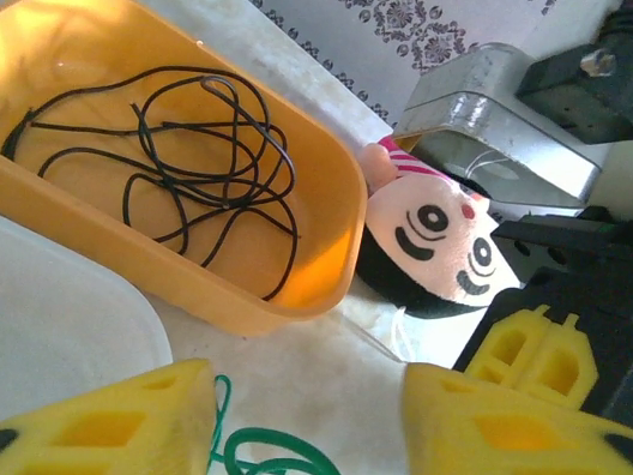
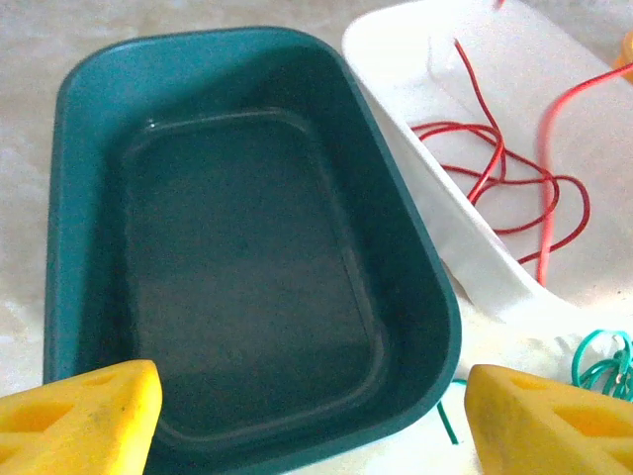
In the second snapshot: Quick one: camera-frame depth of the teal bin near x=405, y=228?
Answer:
7.5 in, roughly.
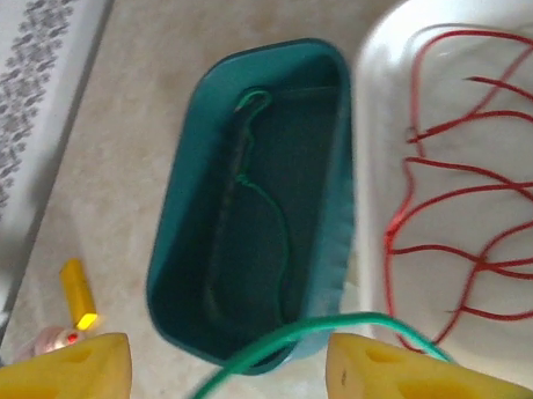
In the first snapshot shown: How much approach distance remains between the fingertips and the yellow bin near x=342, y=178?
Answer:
9.9 in along the approach axis.
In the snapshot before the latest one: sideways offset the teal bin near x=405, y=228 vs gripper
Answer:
1.8 in to the right, more or less.
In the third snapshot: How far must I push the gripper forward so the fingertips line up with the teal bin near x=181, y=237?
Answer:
10.9 in forward.
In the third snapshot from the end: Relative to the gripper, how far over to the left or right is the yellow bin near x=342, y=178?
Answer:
Looks like 1.0 in to the right.
